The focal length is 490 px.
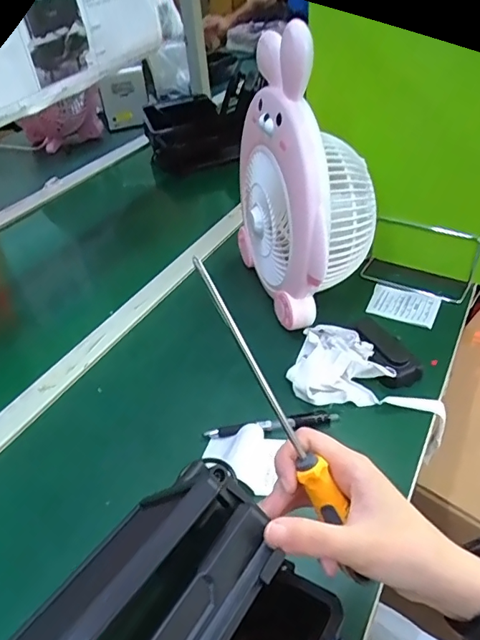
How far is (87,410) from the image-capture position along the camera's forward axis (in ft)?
1.891

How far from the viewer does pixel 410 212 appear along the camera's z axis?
0.765m

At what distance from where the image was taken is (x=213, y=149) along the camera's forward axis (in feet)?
3.845

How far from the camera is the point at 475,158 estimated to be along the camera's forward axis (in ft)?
1.675

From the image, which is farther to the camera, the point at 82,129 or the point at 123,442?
the point at 82,129

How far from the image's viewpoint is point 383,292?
27.65 inches

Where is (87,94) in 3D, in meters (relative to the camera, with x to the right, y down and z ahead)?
(-0.387, -0.573, 1.253)

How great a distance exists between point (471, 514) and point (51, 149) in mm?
1189

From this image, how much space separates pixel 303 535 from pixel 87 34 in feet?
1.809

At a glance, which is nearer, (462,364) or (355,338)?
(355,338)

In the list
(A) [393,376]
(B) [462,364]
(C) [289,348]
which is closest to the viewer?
(A) [393,376]

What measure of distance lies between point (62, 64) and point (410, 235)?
0.487m

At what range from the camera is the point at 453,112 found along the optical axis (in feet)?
1.435

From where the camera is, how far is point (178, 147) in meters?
1.120

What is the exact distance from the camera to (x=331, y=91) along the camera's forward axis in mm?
802

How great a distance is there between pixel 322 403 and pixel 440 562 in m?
0.270

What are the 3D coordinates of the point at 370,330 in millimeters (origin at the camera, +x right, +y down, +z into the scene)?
(161, 13, 609)

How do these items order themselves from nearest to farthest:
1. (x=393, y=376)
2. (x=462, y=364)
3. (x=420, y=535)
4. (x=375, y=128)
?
(x=420, y=535), (x=393, y=376), (x=375, y=128), (x=462, y=364)

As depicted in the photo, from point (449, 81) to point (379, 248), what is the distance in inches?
13.07

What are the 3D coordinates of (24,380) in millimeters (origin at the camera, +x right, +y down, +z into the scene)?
(-716, 201, 1637)

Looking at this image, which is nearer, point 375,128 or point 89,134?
point 375,128

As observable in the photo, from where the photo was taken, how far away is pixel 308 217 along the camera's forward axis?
534 mm

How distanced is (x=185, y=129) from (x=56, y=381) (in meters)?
0.768
